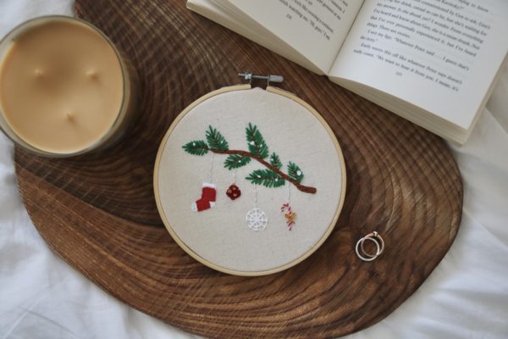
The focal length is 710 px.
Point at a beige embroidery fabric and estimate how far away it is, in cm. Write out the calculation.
Location: (229, 213)
Edges: (179, 241), (322, 124)
Size in the image = sqrt((322 - 179)**2 + (241 - 124)**2) = 185 px
Physical size ~ 14.8 cm
Distance = focal length * physical size / size in the image = 710 * 14.8 / 185 = 56.8 cm
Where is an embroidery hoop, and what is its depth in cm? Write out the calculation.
Location: (277, 204)
Edges: (153, 180), (345, 189)
Size in the image = sqrt((345 - 153)**2 + (189 - 180)**2) = 192 px
Physical size ~ 15.3 cm
Distance = focal length * physical size / size in the image = 710 * 15.3 / 192 = 56.6 cm
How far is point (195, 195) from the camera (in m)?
0.573
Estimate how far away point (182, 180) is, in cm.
57.3
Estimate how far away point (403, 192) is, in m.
0.577
